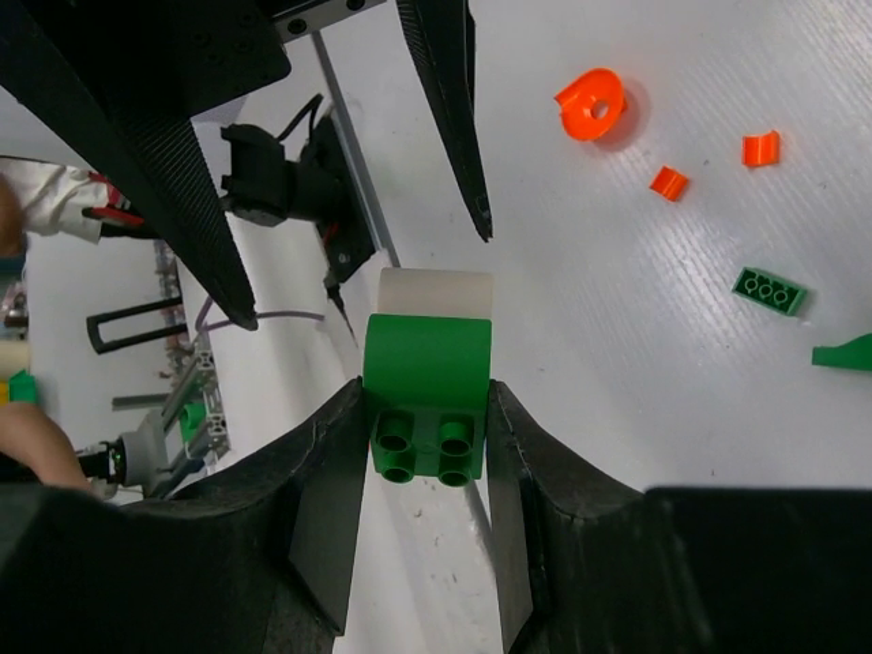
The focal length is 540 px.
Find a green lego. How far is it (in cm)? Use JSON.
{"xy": [758, 286], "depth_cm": 28.9}
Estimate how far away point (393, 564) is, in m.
0.550
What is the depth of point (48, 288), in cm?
213.3
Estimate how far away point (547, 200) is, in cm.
40.5
